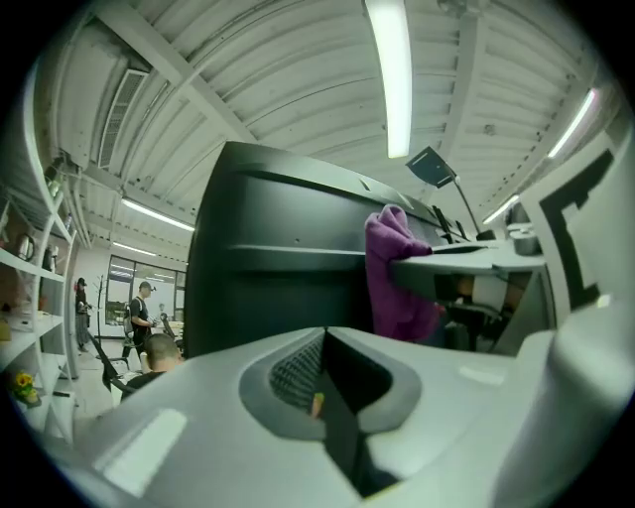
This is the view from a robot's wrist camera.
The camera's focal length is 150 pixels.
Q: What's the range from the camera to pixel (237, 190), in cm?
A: 16.7 cm.
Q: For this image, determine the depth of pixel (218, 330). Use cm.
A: 11.3 cm.
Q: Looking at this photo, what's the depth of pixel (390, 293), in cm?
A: 14.7 cm.
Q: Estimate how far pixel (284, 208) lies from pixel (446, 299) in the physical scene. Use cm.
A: 18.8 cm.
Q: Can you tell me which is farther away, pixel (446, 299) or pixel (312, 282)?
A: Pixel (312, 282).
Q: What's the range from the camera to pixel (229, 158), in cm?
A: 19.6 cm.
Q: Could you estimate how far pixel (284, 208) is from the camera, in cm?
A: 18.2 cm.
